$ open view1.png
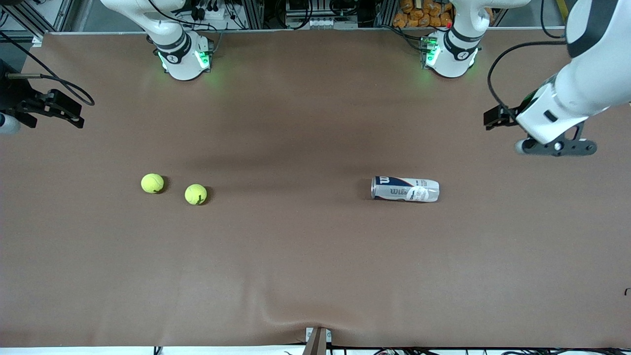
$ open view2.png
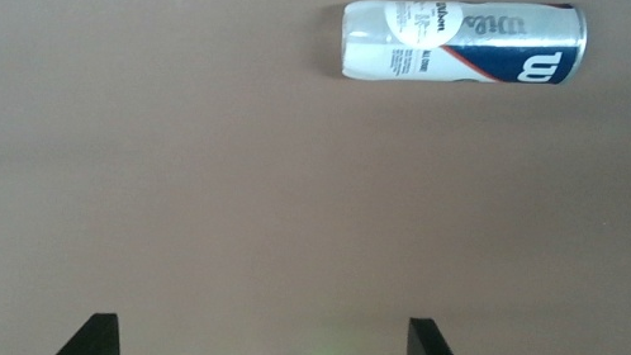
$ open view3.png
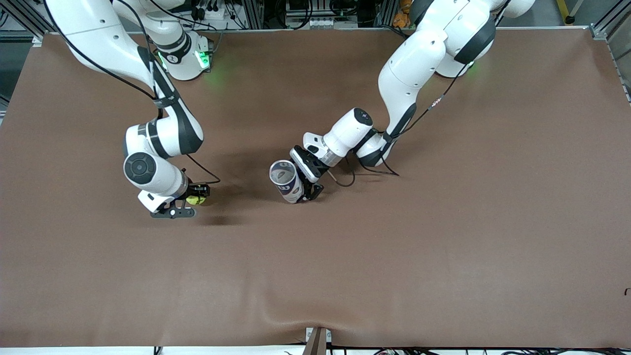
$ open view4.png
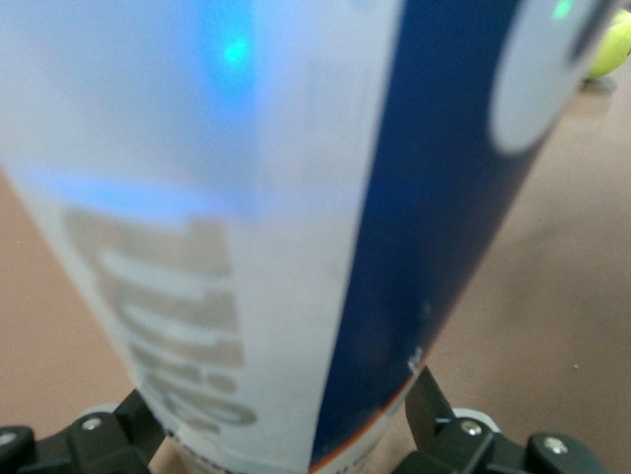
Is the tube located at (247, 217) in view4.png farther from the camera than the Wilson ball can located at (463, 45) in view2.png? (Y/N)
N
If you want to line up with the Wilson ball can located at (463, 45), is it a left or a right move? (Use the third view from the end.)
right
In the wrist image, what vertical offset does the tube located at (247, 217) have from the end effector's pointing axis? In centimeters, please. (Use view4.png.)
up: 7.4
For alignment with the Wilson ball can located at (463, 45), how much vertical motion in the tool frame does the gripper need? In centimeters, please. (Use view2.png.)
up: 14.0
